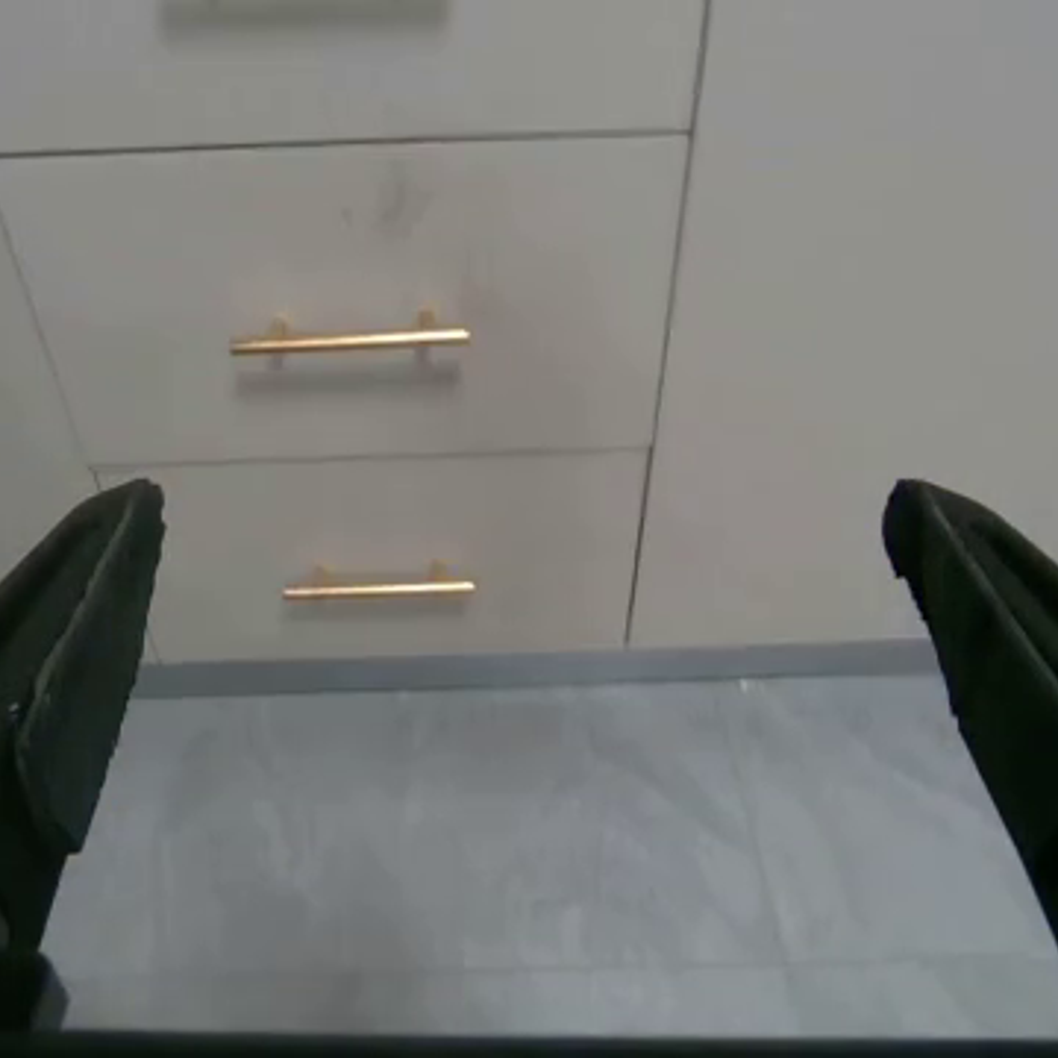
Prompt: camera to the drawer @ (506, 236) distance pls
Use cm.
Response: Roughly 61.3 centimetres from the viewpoint.

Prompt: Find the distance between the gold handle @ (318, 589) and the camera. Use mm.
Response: Roughly 819 millimetres from the viewpoint.

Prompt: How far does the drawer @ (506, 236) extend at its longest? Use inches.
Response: That's around 16.5 inches.

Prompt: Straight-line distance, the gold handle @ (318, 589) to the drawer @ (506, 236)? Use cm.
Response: Around 34.8 centimetres, point to point.

